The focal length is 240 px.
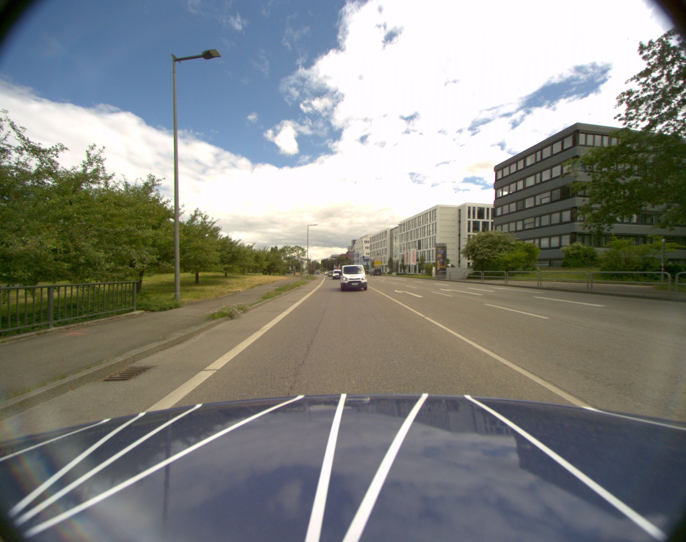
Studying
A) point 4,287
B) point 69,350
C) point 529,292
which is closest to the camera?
point 69,350

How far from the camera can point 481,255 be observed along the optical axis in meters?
26.6

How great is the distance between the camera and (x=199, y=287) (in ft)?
69.0

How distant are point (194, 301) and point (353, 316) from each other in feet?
27.7

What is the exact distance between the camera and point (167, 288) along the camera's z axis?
19597mm

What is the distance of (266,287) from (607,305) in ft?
77.0

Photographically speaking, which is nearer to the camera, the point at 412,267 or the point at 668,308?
the point at 668,308

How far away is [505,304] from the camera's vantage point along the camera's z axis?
10.4m

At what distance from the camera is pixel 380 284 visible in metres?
24.8

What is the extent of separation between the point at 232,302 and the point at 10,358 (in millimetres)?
8188

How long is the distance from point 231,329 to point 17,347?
158 inches

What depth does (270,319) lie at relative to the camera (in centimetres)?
864

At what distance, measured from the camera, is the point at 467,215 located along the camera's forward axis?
60476mm

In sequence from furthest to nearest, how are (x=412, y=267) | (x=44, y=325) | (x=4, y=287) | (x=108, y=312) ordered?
(x=412, y=267), (x=108, y=312), (x=44, y=325), (x=4, y=287)

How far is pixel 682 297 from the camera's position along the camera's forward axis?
10.5 m

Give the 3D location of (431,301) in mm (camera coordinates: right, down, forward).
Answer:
(4395, 1377, 12157)

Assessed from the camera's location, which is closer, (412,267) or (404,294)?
(404,294)

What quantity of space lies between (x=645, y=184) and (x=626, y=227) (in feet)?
98.0

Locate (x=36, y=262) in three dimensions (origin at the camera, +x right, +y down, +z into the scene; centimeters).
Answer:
(-755, -26, 590)

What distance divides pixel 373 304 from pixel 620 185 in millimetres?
15030

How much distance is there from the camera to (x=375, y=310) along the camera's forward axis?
31.9 ft

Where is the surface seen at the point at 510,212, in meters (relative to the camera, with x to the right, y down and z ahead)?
(28.83, -10.65, 41.73)

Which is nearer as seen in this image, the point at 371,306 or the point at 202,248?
the point at 371,306
